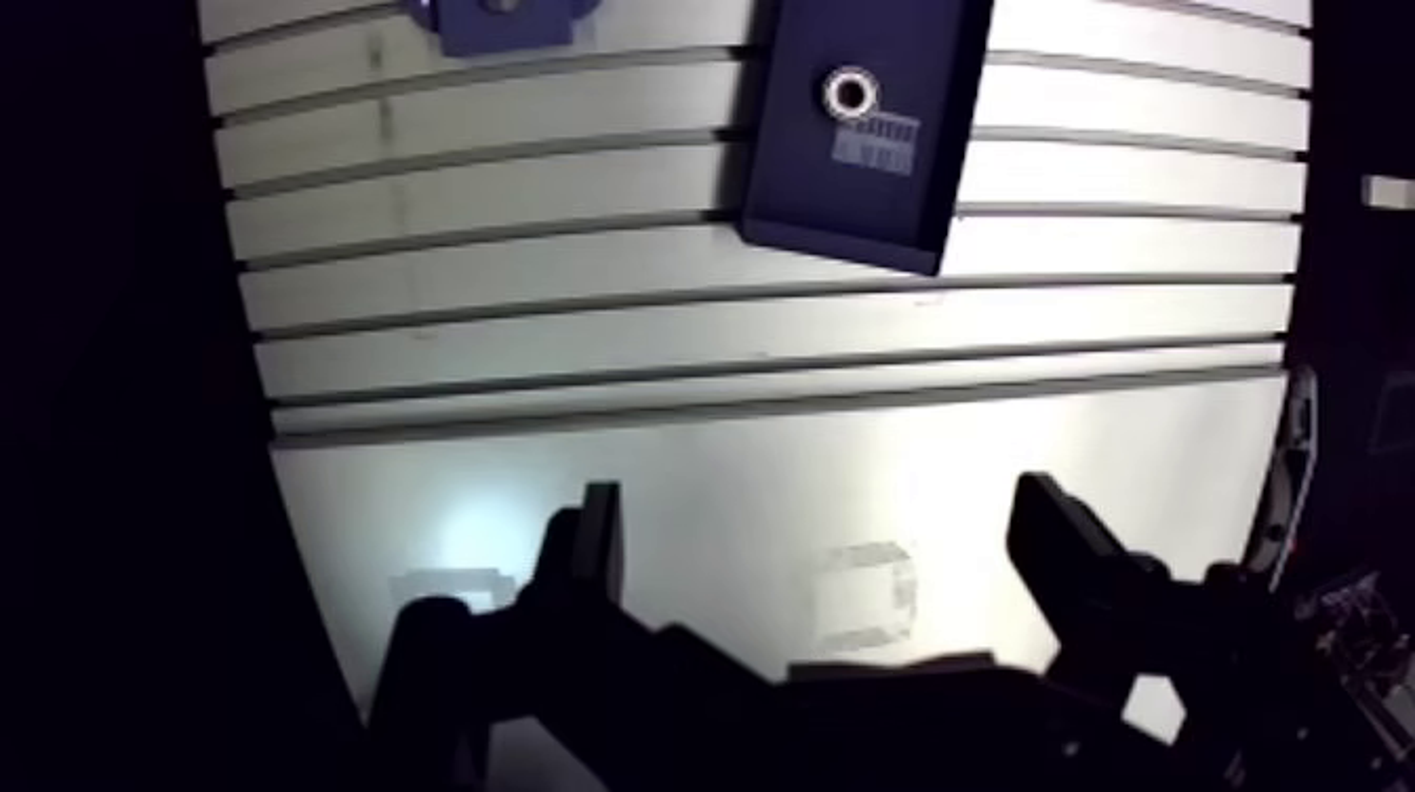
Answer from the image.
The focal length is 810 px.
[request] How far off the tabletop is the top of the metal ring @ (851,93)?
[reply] Roughly 2.2 centimeters.
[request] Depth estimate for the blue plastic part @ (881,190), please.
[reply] Roughly 47.5 centimeters.
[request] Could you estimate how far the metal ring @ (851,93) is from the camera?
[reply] Roughly 44.9 centimeters.
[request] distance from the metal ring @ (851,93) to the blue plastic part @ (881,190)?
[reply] Roughly 6.3 centimeters.
